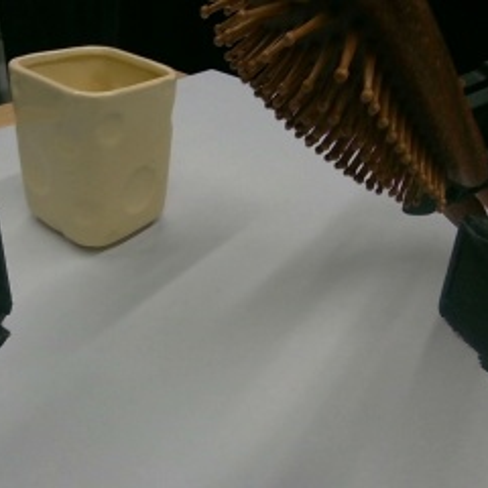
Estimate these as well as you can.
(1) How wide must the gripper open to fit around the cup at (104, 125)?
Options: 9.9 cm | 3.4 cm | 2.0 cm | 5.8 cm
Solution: 9.9 cm
